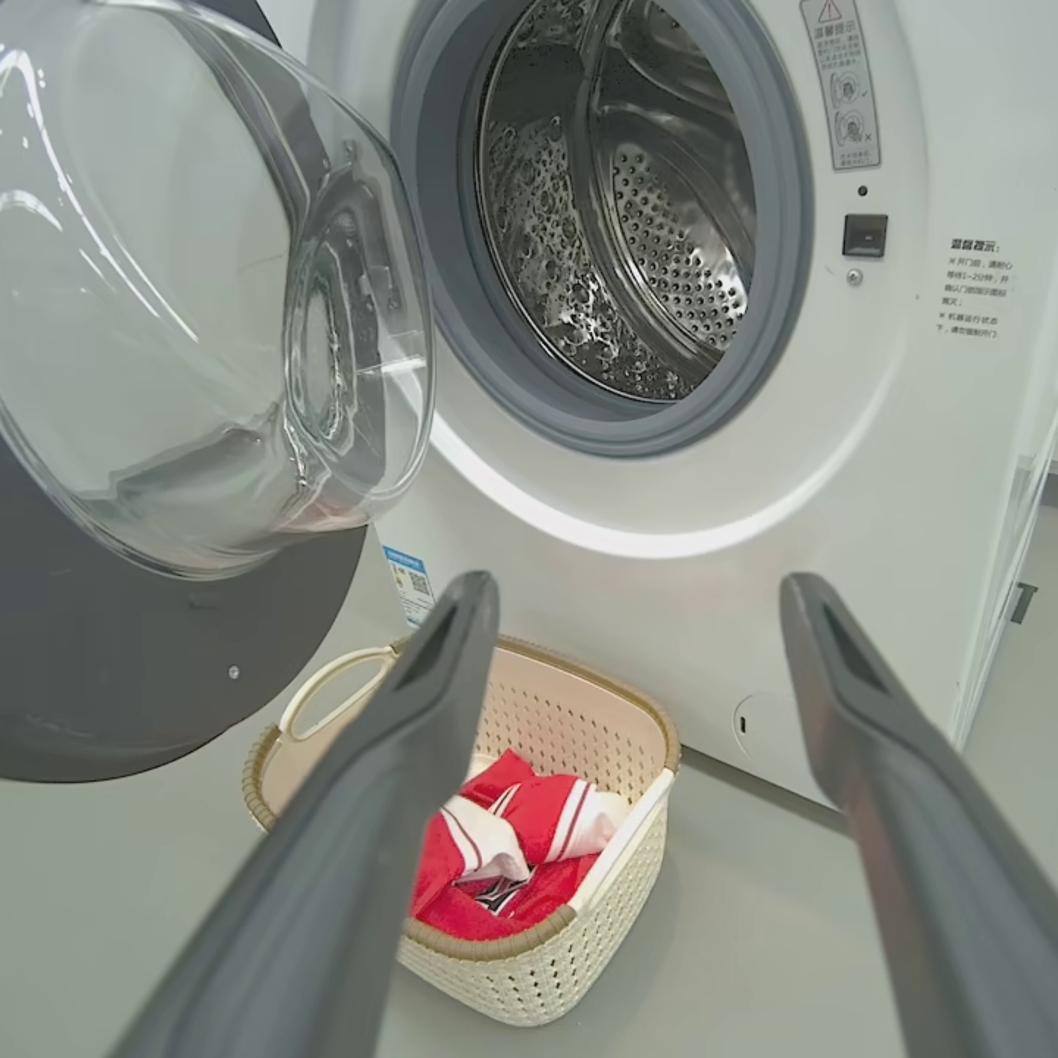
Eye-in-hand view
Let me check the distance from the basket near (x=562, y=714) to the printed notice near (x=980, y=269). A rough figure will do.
About 42 cm

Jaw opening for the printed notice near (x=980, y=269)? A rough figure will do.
About 3 cm

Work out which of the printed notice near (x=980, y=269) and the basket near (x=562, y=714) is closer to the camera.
The printed notice

